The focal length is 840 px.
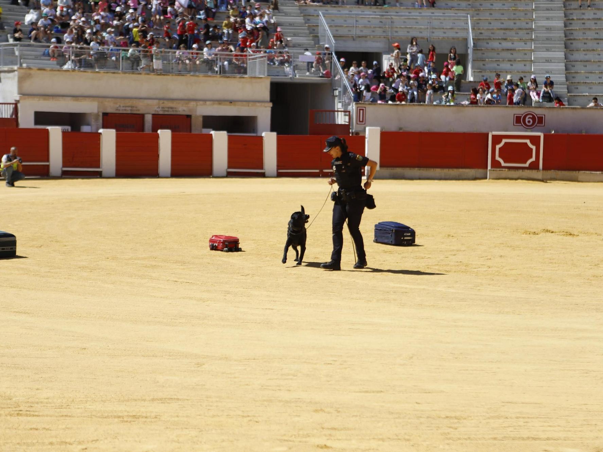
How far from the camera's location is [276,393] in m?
5.34

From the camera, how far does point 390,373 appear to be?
5.86 metres

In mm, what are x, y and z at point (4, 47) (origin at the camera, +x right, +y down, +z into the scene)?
(-10783, -6482, 30627)

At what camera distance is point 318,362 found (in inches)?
241

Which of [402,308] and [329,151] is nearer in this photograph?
[402,308]

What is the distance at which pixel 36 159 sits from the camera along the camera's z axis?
27908 millimetres

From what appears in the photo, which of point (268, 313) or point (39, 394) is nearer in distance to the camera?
point (39, 394)

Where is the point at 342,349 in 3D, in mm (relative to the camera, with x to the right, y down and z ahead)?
(323, 967, 6582)

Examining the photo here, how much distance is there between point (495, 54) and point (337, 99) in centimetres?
839

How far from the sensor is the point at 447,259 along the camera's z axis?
12.3m

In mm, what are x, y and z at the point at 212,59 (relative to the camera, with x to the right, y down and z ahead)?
(-3436, -6440, 32594)

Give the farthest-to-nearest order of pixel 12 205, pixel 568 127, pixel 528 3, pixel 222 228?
pixel 528 3 > pixel 568 127 > pixel 12 205 > pixel 222 228

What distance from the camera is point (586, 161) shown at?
31.3 meters

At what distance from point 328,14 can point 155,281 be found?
101 ft

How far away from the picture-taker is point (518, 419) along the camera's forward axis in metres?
4.95

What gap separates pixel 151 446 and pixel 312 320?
3.56m

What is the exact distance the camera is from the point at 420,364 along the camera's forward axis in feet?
20.1

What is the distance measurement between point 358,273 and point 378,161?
20655mm

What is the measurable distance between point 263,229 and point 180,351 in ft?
29.9

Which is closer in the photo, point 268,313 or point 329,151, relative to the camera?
point 268,313

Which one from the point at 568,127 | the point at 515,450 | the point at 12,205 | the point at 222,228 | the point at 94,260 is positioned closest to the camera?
the point at 515,450

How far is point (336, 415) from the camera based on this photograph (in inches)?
194

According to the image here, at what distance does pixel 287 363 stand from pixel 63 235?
29.7 feet
